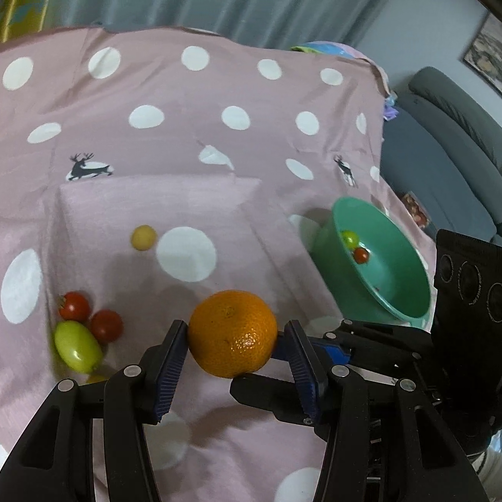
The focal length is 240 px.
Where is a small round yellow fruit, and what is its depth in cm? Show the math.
Position in the image: (143, 238)
Endpoints: (137, 250), (149, 226)
Span in pixels = sqrt((149 - 137)^2 + (250 - 226)^2) = 27 px
Actual span ≈ 2.8 cm
Distance from the camera = focal length * actual span / span in pixels = 240 * 2.8 / 27 = 24.9 cm
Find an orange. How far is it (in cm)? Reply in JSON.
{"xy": [231, 332], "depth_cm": 10.2}
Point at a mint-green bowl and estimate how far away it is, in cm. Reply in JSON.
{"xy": [406, 286], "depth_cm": 32.6}
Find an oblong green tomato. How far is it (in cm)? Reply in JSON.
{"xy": [77, 346], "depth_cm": 14.0}
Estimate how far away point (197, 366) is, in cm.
19.8
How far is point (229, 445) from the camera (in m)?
0.14
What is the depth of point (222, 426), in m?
0.15
